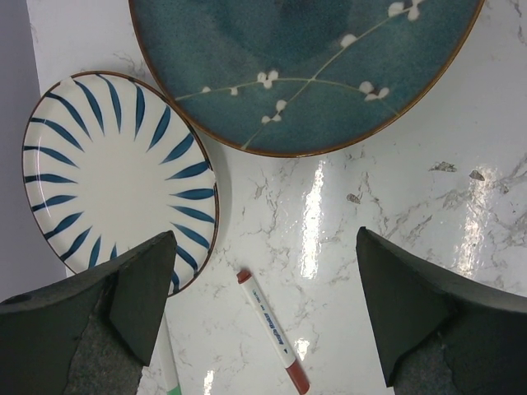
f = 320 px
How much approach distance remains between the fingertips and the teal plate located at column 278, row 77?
121 millimetres.
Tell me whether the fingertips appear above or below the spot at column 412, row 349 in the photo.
Above.
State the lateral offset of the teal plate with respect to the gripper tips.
9 millimetres right.
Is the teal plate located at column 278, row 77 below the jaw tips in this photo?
No.
